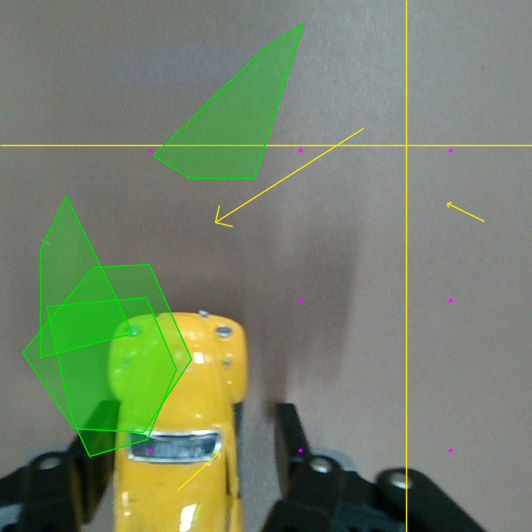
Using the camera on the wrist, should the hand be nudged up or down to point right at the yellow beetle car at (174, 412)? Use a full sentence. To point straight at the yellow beetle car at (174, 412), the robot's hand shifts in its camera picture up.
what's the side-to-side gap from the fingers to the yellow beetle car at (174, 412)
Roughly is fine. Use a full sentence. I need to move sideways to line up with the yellow beetle car at (174, 412), and the move is 5 mm to the left.
